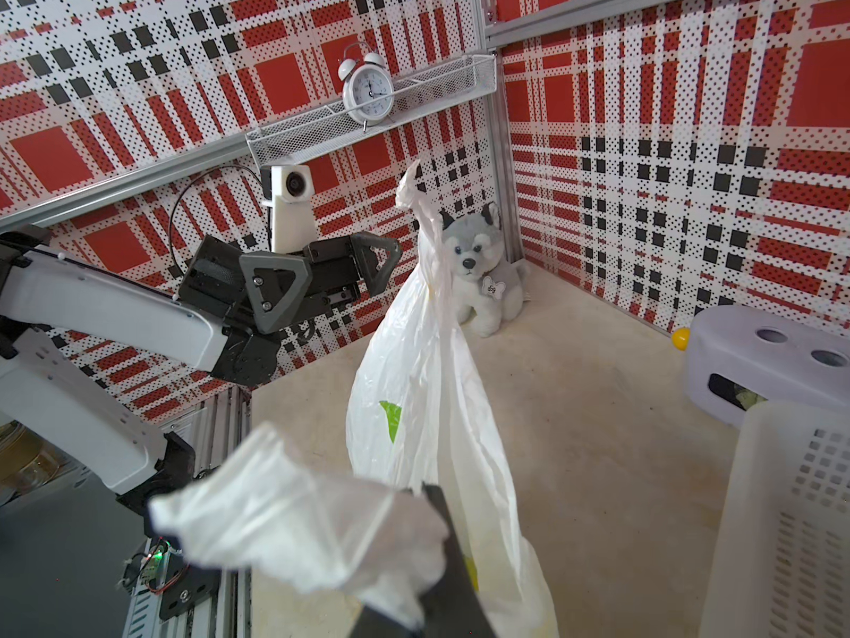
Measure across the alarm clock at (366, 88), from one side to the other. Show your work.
True size ~ 8.4 cm
Opposite edges: (342, 95), (391, 82)
Apparent size = sqrt((391 - 342)**2 + (95 - 82)**2) = 51 px
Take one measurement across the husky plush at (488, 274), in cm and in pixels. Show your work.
True size ~ 21.0 cm
Opposite edges: (477, 213), (498, 328)
Apparent size = sqrt((498 - 477)**2 + (328 - 213)**2) = 117 px
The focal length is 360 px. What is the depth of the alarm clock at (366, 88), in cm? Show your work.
Depth = focal length * true size / apparent size = 360 * 8.4 / 51 = 59.3 cm
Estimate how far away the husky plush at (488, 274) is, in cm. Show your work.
Depth = focal length * true size / apparent size = 360 * 21.0 / 117 = 64.6 cm
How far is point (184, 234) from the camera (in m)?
0.65
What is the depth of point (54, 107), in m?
0.52
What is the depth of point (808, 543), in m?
0.34
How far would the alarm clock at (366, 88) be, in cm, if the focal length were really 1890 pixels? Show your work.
Depth = focal length * true size / apparent size = 1890 * 8.4 / 51 = 311.3 cm
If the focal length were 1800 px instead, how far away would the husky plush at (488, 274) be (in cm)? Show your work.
Depth = focal length * true size / apparent size = 1800 * 21.0 / 117 = 323.1 cm
